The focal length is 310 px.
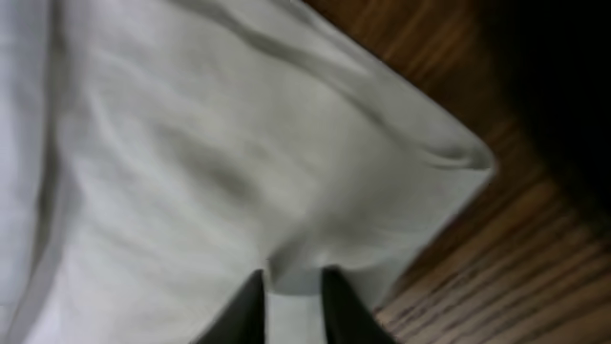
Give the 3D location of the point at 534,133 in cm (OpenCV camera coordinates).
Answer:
(5.1, -0.8, 6.7)

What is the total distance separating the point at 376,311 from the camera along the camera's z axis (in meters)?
0.095

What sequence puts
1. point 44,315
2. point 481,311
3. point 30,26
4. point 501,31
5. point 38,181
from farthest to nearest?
1. point 44,315
2. point 38,181
3. point 30,26
4. point 481,311
5. point 501,31

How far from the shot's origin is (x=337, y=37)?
0.242 ft

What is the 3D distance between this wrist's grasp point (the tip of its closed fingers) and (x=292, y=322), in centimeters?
2.1

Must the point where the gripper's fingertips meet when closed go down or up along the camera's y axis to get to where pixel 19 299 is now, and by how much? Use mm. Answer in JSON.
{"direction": "down", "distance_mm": 34}

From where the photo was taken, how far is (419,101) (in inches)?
2.85

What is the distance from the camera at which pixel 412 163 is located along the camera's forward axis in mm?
77

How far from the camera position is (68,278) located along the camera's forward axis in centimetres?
14.5

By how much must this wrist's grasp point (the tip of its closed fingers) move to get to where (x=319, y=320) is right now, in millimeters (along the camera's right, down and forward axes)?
(6, 15, 7)

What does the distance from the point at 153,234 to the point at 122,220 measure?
0.015 meters

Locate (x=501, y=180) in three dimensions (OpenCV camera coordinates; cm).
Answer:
(4.7, 0.2, 7.2)

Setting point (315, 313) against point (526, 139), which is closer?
point (526, 139)

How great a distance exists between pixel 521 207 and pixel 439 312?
3.8cm

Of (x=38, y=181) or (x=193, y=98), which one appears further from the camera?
(x=38, y=181)

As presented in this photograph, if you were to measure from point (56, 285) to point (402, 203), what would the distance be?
0.170m

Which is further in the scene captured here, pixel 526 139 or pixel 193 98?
pixel 193 98

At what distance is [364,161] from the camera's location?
0.265ft

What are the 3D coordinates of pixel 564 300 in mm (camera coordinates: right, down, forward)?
(65, 32, 76)

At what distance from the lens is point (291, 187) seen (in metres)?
0.090

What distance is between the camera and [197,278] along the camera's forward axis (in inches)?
4.50

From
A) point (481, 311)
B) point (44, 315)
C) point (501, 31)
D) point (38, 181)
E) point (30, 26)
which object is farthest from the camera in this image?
point (44, 315)

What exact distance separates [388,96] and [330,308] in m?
0.055

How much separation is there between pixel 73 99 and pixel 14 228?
0.282 feet

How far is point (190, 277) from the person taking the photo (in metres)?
0.115

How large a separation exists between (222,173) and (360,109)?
47 mm

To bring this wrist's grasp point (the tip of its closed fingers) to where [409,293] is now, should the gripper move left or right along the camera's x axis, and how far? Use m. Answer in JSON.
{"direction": "right", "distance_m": 0.031}
